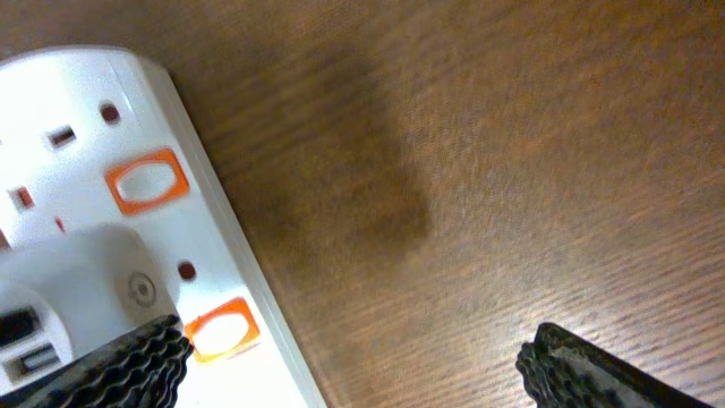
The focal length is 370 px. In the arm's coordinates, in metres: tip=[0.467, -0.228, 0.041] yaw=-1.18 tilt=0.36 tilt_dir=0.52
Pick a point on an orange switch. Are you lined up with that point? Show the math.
Orange switch: at (147, 181)
Spot straight below the gripper: (365, 285)
Offset right in the picture: about -0.068 m
Offset up in the picture: about 0.039 m
Picture right, in the arm's axes = (cos(yaw), sin(yaw)) = (cos(-1.18), sin(-1.18)) = (0.381, -0.925)
Picture up, in the arm's axes = (-sin(yaw), cos(yaw)) = (0.925, 0.381)
Move = offset right * picture right + offset up * picture up = -0.068 * (0.381, -0.925) + 0.039 * (0.925, 0.381) = (0.010, 0.078) m
Target = tip + move = (0.467, -0.228) + (0.010, 0.078) = (0.477, -0.150) m
Length of the move = sqrt(0.010^2 + 0.078^2) = 0.079 m
Lined up (within 0.02 m)? 0.079 >= 0.02, so no
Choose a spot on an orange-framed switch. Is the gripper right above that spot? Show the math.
Orange-framed switch: at (230, 317)
Spot straight below the gripper: (365, 285)
Offset right in the picture: about -0.044 m
Offset up in the picture: about -0.006 m
Picture right, in the arm's axes = (cos(yaw), sin(yaw)) = (cos(-1.18), sin(-1.18)) = (0.381, -0.925)
Picture up, in the arm's axes = (-sin(yaw), cos(yaw)) = (0.925, 0.381)
Move = offset right * picture right + offset up * picture up = -0.044 * (0.381, -0.925) + (-0.006) * (0.925, 0.381) = (-0.022, 0.038) m
Target = tip + move = (0.467, -0.228) + (-0.022, 0.038) = (0.445, -0.190) m
Length of the move = sqrt((-0.022)^2 + 0.038^2) = 0.044 m
Lined up (within 0.02 m)? 0.044 >= 0.02, so no
